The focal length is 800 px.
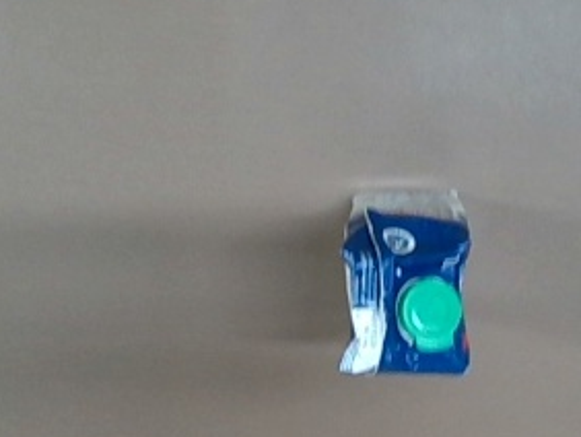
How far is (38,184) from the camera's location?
0.617 meters

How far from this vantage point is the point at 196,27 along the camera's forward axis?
587 millimetres

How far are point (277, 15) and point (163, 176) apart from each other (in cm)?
14.1

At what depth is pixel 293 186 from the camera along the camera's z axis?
0.591 metres

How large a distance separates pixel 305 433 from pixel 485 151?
0.836 feet

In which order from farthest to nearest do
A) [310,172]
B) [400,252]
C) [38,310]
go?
[38,310] > [310,172] > [400,252]

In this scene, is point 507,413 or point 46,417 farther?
point 46,417

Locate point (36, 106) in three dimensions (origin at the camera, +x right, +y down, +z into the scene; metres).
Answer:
(-0.184, -0.080, 0.609)

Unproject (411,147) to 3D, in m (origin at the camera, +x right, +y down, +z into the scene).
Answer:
(0.087, -0.050, 0.575)

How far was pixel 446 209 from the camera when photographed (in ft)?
1.878

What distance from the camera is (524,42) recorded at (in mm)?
556

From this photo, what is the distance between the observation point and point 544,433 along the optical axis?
23.12 inches

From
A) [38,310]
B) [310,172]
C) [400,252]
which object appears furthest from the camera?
[38,310]

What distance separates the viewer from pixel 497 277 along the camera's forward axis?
0.578 m

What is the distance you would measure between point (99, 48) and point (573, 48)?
1.098ft

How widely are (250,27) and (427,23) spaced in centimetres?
12.4

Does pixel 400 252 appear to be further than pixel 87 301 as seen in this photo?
No

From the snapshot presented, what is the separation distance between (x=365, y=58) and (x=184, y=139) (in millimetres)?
143

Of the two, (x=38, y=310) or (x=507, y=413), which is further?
(x=38, y=310)

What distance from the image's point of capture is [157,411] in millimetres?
627

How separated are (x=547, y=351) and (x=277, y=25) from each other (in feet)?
1.010

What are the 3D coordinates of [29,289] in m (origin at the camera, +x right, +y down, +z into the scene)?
(-0.200, 0.056, 0.628)

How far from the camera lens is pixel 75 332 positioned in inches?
24.73
